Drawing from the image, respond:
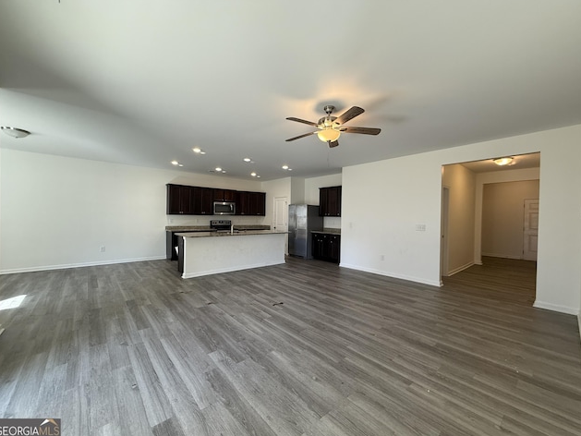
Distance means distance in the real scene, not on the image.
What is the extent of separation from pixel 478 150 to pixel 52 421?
6214 mm

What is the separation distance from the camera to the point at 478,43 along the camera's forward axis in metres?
1.74

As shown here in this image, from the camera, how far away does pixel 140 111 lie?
2.94m

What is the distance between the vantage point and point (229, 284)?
176 inches

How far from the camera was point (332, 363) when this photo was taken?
210 cm

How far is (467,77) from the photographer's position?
2132 mm

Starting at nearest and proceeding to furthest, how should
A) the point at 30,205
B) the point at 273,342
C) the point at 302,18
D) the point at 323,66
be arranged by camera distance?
the point at 302,18, the point at 323,66, the point at 273,342, the point at 30,205

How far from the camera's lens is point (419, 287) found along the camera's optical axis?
175 inches

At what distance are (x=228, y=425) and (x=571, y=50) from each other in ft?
12.5

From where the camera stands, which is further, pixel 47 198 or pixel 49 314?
pixel 47 198

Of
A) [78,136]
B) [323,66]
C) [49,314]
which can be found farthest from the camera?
[78,136]

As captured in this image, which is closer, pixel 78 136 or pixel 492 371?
pixel 492 371

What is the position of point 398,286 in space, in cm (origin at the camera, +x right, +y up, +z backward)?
(219, -139, -449)

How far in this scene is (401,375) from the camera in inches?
76.9

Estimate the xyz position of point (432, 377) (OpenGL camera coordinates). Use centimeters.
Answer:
(124, -139, -193)

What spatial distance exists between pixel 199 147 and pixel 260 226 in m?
4.85

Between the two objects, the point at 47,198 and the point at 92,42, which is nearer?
the point at 92,42

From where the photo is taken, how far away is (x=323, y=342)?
2.45m

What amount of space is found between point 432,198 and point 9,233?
9266 mm

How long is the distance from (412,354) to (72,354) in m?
3.40

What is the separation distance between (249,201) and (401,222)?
545 cm

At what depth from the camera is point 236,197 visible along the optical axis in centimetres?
825

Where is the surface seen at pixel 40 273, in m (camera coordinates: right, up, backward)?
(-5.62, -1.26, -4.96)
